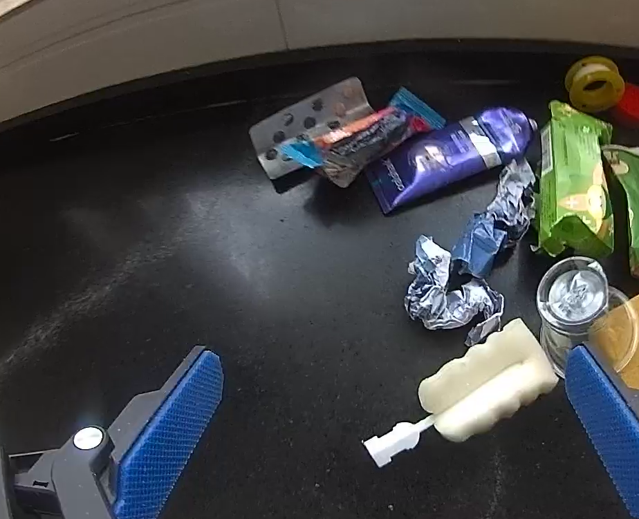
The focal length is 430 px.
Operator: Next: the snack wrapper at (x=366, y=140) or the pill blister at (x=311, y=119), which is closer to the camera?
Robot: It looks like the snack wrapper is nearer.
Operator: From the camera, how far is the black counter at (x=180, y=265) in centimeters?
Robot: It's about 32.8 cm away.
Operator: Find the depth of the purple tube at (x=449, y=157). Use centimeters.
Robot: It's about 30.9 cm away.
